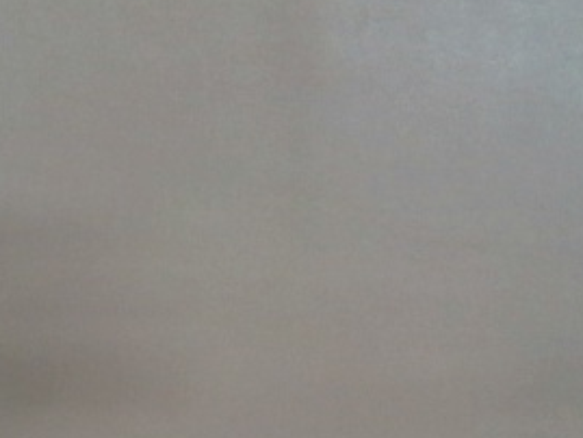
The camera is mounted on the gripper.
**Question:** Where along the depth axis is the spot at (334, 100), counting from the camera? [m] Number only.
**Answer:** 0.516

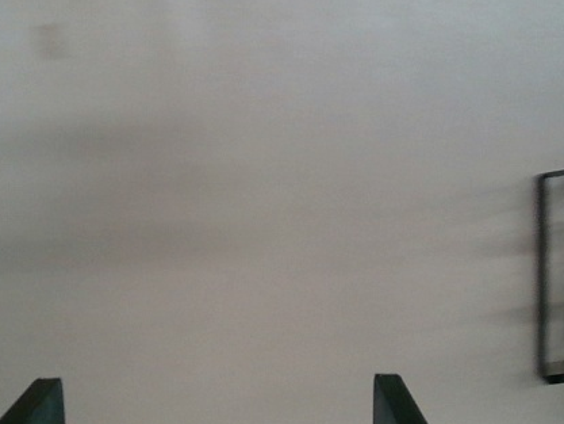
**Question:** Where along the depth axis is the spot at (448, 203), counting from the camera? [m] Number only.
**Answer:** 0.511

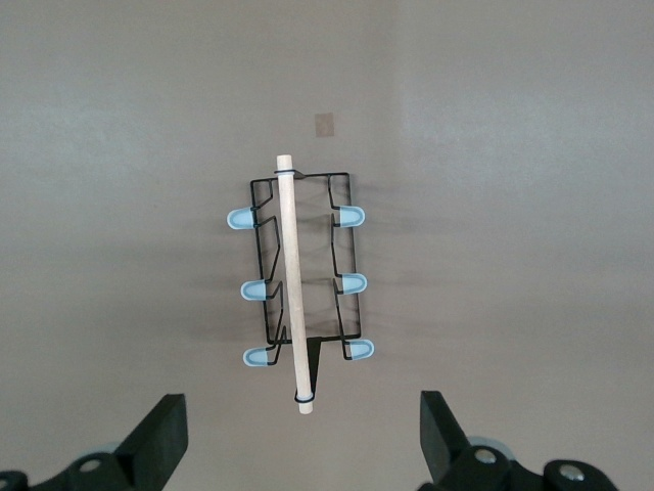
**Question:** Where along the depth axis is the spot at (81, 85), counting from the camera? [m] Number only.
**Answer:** 0.511

